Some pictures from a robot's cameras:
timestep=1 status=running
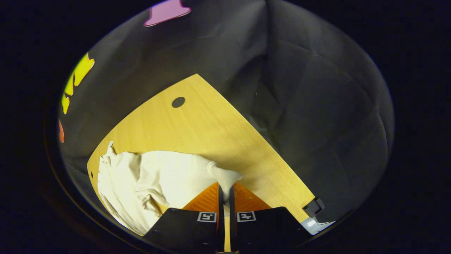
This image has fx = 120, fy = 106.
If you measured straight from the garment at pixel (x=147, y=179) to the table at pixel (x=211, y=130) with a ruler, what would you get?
25.8 cm
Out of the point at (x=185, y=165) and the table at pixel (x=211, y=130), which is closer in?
the point at (x=185, y=165)
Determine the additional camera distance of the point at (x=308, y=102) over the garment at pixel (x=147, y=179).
15.8 cm
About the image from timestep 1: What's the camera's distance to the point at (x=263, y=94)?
64.1 cm
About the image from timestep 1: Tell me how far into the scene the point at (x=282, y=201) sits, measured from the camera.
19.7 cm
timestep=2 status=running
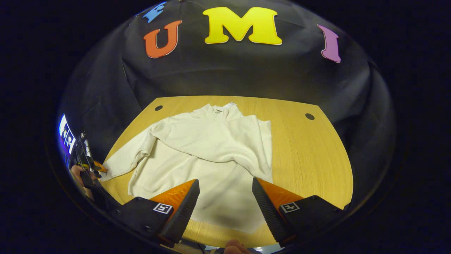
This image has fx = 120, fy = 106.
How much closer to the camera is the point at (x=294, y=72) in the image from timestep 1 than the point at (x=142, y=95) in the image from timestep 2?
35.9 cm
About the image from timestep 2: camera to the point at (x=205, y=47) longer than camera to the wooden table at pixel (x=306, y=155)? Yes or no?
yes
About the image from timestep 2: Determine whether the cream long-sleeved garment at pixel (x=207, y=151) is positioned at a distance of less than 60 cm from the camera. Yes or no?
yes
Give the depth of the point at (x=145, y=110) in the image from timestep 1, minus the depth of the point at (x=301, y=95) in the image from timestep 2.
-14.4 cm
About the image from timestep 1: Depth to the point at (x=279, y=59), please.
37.9 cm
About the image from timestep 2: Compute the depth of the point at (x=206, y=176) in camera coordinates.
27.7 cm
